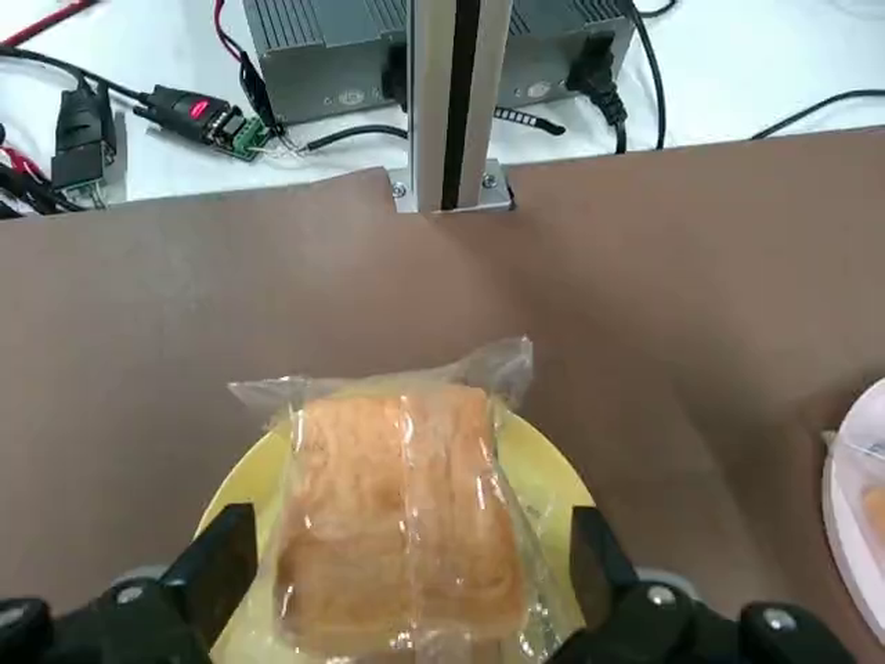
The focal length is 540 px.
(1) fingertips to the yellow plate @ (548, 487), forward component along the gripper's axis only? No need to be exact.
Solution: It's 10 cm.
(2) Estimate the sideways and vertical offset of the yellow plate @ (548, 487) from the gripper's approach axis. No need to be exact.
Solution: Move the gripper 6 cm right and 3 cm down.
